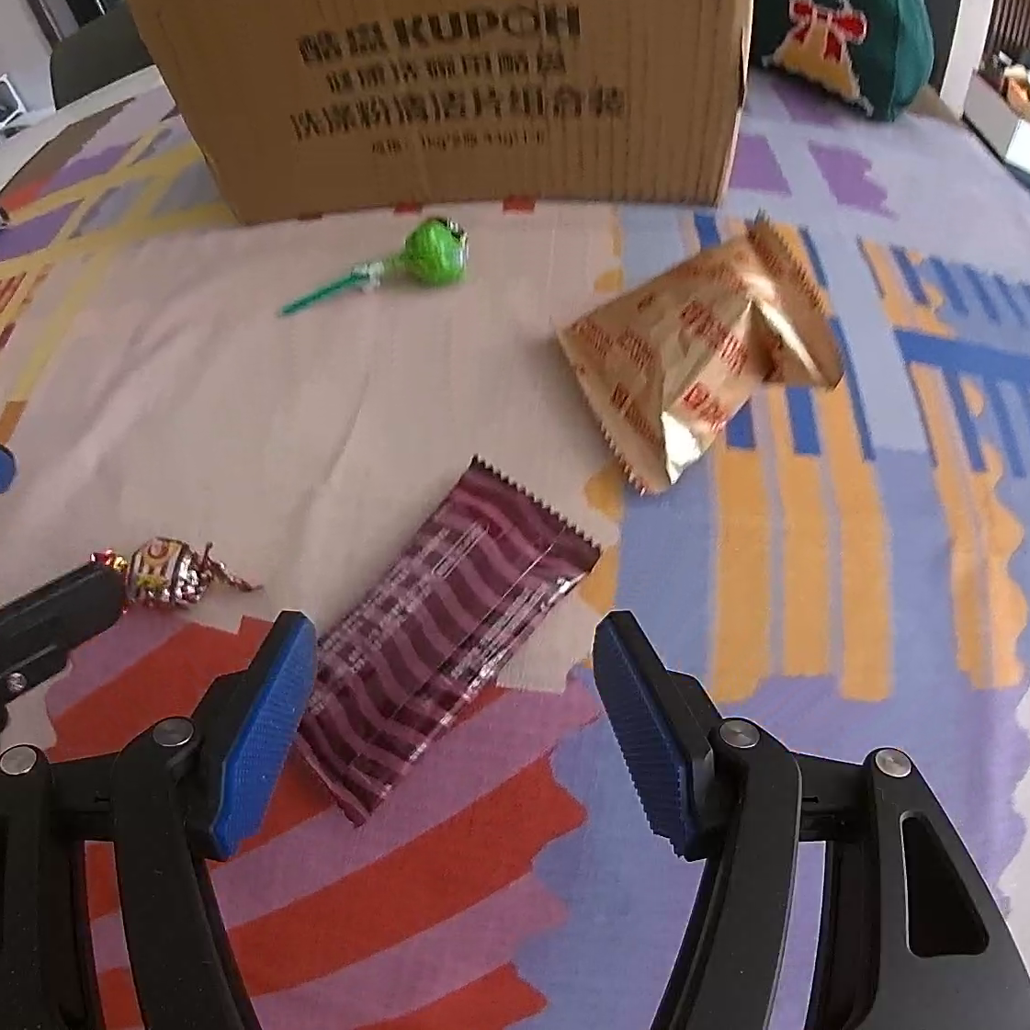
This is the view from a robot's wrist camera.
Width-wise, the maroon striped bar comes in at 4 centimeters.
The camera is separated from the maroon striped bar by 14 centimeters.
